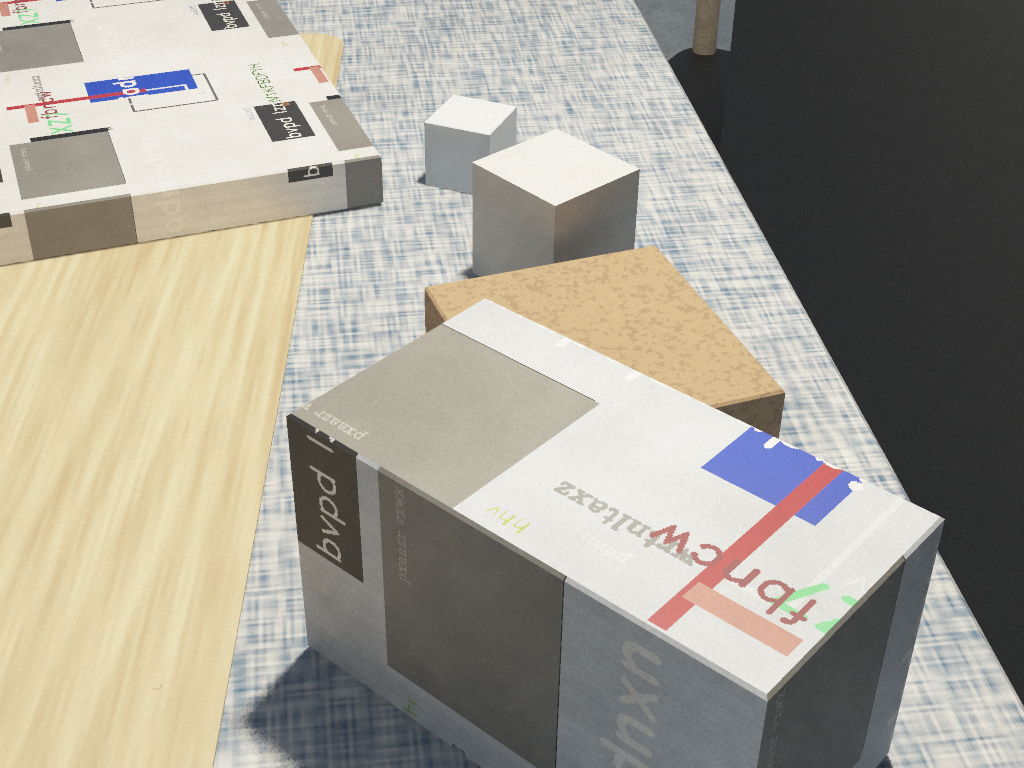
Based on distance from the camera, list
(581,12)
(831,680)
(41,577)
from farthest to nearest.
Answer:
(581,12), (41,577), (831,680)

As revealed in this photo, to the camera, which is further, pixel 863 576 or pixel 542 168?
pixel 542 168

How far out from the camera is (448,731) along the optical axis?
13.60 inches

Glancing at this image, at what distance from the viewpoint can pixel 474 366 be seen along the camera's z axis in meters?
0.347

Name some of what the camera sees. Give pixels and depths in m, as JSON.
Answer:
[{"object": "block", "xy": [550, 204], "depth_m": 0.476}]

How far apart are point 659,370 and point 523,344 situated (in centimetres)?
8.2

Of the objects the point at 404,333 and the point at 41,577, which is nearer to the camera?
the point at 41,577

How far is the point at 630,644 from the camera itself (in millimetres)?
284

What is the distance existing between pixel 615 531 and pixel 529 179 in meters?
0.214

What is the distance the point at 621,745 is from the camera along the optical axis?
0.301 m

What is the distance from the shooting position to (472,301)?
1.495 feet

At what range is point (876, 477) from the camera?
43.3 centimetres

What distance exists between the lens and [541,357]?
1.151ft

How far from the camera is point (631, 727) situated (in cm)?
29.6

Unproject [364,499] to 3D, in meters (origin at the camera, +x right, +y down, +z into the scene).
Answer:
(-0.032, 0.025, 0.325)

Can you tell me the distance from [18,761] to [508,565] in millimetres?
131

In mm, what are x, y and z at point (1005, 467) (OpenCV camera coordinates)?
(230, 39, 689)
